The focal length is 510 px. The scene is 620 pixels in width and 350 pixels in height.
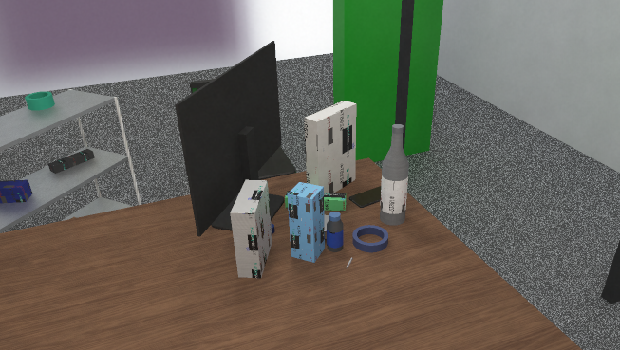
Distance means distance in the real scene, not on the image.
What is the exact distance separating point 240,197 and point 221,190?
124 mm

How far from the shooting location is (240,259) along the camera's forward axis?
4.266 ft

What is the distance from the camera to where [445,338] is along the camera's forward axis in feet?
3.683

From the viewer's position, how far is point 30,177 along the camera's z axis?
7.526 ft

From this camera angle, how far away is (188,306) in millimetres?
1238

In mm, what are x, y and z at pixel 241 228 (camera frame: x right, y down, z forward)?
(-167, 130, 1253)

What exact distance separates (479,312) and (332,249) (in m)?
0.415

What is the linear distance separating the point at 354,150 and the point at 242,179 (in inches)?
16.02

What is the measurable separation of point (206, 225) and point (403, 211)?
56.9 centimetres

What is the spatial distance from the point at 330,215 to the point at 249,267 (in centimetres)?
25.6

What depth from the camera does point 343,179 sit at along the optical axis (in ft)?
5.620

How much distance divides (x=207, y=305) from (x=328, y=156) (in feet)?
2.001

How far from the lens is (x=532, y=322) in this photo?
1.155m

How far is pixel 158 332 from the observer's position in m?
1.166

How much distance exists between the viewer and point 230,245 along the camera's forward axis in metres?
1.457

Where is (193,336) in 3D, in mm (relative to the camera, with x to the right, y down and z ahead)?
(-264, 365, 1152)

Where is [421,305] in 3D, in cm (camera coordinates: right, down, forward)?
(26.5, 31.3, 121.5)

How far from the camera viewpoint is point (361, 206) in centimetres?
160.7
